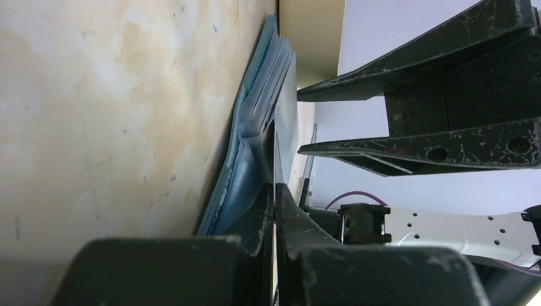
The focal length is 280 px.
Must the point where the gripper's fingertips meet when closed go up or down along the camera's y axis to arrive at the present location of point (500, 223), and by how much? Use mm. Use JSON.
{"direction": "down", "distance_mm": 83}

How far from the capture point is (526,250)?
37.0 cm

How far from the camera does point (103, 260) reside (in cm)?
3.2

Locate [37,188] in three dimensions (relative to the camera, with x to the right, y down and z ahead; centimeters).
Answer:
(-3.8, 0.6, 4.4)

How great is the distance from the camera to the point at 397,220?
438mm

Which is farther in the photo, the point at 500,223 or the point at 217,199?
the point at 500,223

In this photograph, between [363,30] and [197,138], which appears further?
[363,30]

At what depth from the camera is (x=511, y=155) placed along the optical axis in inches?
4.78

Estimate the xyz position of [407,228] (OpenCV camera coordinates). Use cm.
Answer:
(20.6, 11.8, 42.7)

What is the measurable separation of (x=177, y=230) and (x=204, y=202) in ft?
0.062

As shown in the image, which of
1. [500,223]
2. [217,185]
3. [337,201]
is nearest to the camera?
[217,185]

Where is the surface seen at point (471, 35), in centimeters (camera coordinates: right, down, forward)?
(9.7, -5.8, 13.5)

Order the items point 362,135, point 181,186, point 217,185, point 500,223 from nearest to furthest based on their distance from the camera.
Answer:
point 181,186 < point 217,185 < point 500,223 < point 362,135

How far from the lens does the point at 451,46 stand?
14.0cm

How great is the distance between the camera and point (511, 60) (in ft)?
0.435

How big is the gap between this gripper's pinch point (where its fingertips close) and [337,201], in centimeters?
75.1

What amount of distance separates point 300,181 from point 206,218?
1.294 feet

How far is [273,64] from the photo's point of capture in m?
0.148

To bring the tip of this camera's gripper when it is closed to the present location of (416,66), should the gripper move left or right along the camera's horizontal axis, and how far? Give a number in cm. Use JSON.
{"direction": "right", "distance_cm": 7.9}

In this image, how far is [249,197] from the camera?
0.131 m

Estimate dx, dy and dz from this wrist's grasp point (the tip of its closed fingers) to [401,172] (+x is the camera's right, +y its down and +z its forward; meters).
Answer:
(0.091, -0.005, 0.048)

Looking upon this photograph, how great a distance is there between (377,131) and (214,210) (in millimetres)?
693

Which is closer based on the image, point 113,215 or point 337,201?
point 113,215

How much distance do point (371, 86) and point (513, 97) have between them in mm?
71

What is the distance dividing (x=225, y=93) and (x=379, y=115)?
657mm

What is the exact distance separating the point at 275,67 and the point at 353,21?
0.537m

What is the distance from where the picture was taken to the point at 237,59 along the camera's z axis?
0.123 m
